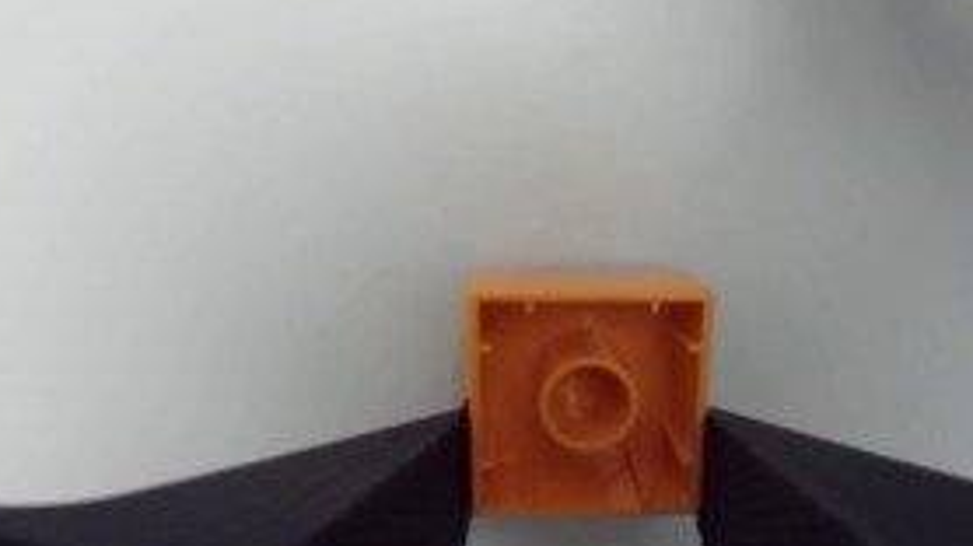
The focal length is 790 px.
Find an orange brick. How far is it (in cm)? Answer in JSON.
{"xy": [589, 341], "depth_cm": 10.4}
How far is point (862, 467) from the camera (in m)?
0.08
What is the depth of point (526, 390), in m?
0.11
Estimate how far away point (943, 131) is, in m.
0.13
